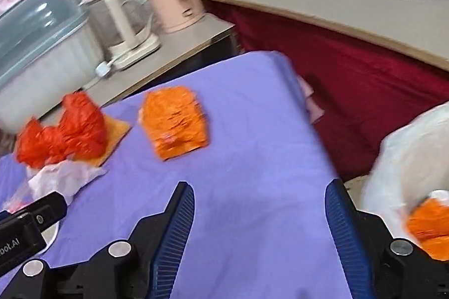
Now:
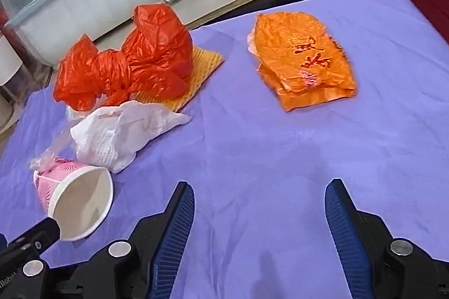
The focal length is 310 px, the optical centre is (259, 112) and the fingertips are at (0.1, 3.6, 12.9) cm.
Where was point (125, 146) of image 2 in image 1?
[64, 192]
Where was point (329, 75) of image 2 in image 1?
[183, 134]
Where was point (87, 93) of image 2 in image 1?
[39, 156]
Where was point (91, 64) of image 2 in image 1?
[39, 137]
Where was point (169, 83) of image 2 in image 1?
[90, 147]
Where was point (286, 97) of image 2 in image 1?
[159, 152]
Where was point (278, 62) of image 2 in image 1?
[153, 128]
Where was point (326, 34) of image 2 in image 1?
[194, 101]
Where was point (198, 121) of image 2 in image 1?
[111, 172]
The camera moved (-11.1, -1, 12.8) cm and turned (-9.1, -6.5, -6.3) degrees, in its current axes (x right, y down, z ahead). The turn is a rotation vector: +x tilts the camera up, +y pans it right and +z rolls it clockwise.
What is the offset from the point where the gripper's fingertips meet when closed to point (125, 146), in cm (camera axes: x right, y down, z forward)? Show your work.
Match in image 1: (64, 192)
Lens distortion: too large to triangulate
Estimated depth: about 28.2 cm
Right of the camera: about -13.2 cm
Down from the camera: about 3.4 cm
From the fingertips = (right, down, depth) - fingertips = (-13.2, 3.4, 28.2) - (0.1, 3.6, 12.9) = (-13.3, -0.2, 15.3) cm
Between the fingers? no
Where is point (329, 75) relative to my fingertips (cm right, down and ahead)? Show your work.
Match in image 1: (183, 134)
Lens distortion: small
Corrected for the turn = (183, 134) rotated by (9.1, 6.5, 6.3) degrees = (220, 78)
Parallax in x = 220 - 329 = -109 px
Pixels from centre = 220 - 259 = -39 px
Depth = (focal length * move right - pixels from centre * move ahead) / parallax = (310 * (-11.1) - (-39) * 12.8) / (-109) = (-3441 - (-499.2)) / (-109) = -2941.8 / (-109) = 27.0 cm
Right of the camera: about 6.3 cm
Down from the camera: about -3.3 cm
From the fingertips = (right, down, depth) - fingertips = (6.3, -3.3, 27.0) - (0.1, 3.6, 12.9) = (6.2, -6.9, 14.1) cm
Between the fingers? no
